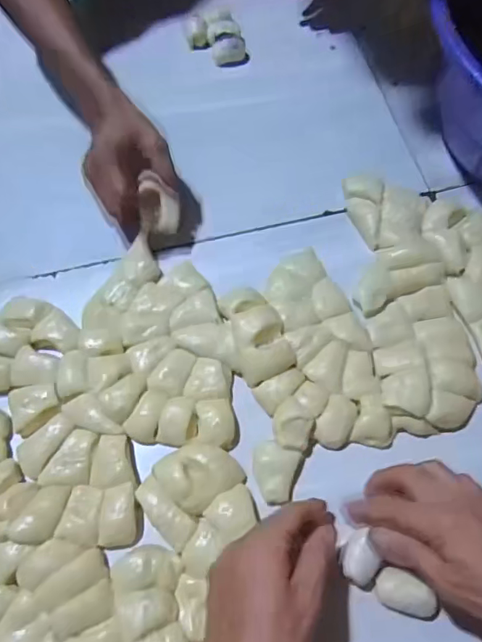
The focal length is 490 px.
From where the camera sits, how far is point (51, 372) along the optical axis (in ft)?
1.43

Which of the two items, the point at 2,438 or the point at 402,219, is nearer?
the point at 2,438

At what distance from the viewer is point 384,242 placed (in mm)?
492

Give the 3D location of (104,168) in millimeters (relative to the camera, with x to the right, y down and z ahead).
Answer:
(-123, -138, 442)

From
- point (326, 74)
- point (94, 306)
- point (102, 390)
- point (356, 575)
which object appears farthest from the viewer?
point (326, 74)

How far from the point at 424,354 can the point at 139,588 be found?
301 mm

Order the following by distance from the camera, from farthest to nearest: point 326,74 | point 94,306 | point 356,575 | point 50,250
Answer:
point 50,250, point 326,74, point 94,306, point 356,575

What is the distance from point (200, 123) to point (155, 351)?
0.31 m

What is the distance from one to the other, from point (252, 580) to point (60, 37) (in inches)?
20.20

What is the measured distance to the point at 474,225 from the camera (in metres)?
0.49

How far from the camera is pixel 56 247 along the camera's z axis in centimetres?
70.5

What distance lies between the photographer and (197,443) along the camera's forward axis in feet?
1.36

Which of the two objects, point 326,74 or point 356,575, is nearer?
point 356,575

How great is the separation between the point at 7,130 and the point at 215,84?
27.7 centimetres

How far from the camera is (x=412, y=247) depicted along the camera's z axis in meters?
0.48

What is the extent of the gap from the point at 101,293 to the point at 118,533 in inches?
8.47

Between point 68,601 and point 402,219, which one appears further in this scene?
point 402,219

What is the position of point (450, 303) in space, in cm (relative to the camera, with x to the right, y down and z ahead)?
(20.2, -1.7, 46.6)

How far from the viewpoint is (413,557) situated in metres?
0.33

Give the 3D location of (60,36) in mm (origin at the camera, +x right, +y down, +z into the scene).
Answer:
(-179, -283, 485)

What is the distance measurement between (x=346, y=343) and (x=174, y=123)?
1.140 feet

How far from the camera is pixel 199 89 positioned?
1.991 ft

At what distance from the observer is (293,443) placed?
40.6cm
